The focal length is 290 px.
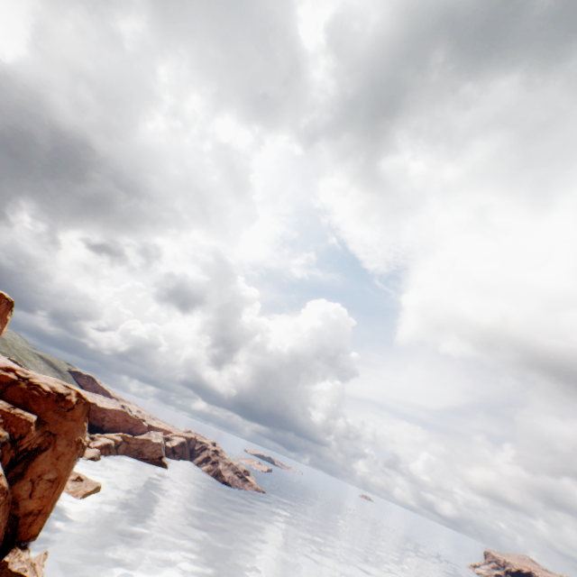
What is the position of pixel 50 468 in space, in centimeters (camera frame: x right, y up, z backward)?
(-3572, -2694, -4322)

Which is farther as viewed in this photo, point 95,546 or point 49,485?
point 95,546

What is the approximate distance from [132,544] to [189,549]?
1213cm

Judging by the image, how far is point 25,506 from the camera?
1570 inches

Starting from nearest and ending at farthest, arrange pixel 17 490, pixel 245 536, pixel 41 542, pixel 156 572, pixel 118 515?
pixel 17 490 < pixel 41 542 < pixel 156 572 < pixel 118 515 < pixel 245 536

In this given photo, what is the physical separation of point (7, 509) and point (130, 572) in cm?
2061

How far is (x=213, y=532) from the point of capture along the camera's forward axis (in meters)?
69.1

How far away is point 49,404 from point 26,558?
18.2 meters

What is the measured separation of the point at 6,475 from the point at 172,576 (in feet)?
98.1

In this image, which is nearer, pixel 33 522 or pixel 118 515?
pixel 33 522

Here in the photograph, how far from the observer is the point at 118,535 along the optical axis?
51656mm

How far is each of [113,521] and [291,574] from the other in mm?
39917

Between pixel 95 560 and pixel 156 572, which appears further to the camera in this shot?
pixel 156 572

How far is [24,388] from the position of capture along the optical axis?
43.0 metres

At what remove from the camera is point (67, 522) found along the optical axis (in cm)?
4950

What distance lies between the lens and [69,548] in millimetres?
43250

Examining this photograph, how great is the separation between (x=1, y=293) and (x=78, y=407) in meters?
22.2

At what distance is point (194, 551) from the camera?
187 ft

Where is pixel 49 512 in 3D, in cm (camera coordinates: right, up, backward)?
(-3653, -3419, -4403)

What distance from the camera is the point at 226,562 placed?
57844mm

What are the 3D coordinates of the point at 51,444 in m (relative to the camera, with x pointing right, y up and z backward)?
(-36.07, -23.84, -43.97)

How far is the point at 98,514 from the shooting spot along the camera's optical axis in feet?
185

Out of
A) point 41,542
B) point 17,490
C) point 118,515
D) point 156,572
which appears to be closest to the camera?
point 17,490
